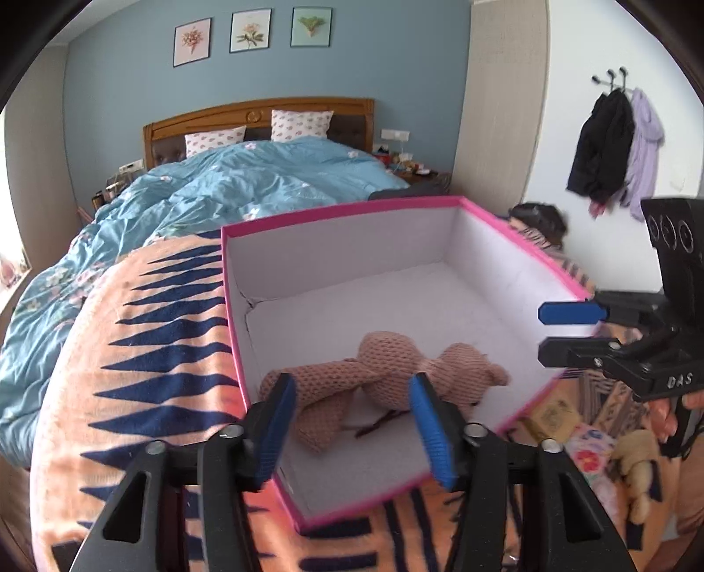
Q: ok so pixel (441, 148) and pixel (416, 230), which one is further away from the camera in this shot
A: Pixel (441, 148)
Q: For this photo, is pixel (363, 97) or pixel (228, 443) closer to the camera?
A: Pixel (228, 443)
Q: What depth would a depth sensor at the camera report for pixel (305, 128), in m?
A: About 1.43 meters
Q: Estimate depth: pixel (336, 289). Give it in m.
A: About 0.32 meters
Q: How far away from the viewer does pixel (526, 184) sit, in m?
A: About 1.41 meters
Q: distance from pixel (305, 128) to pixel (336, 289), in m?
A: About 1.62 meters
